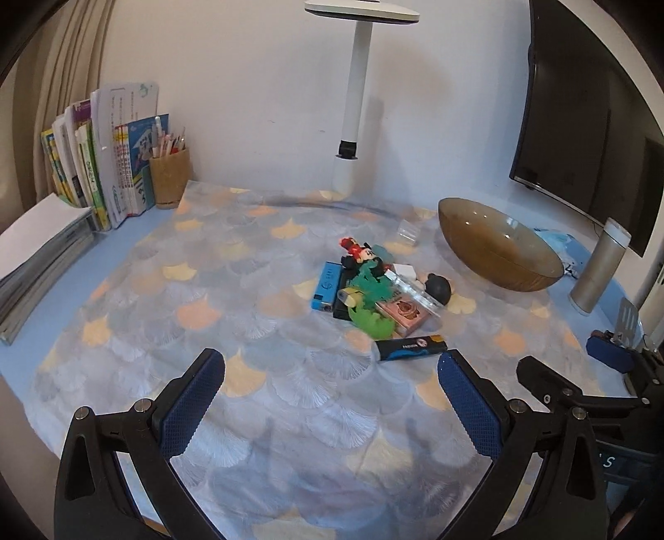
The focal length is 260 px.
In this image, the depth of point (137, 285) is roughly 27.1 centimeters.
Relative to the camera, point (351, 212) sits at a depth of 45.4 centimeters.
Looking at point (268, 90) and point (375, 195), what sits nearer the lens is point (268, 90).
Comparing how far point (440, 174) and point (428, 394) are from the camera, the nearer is point (428, 394).
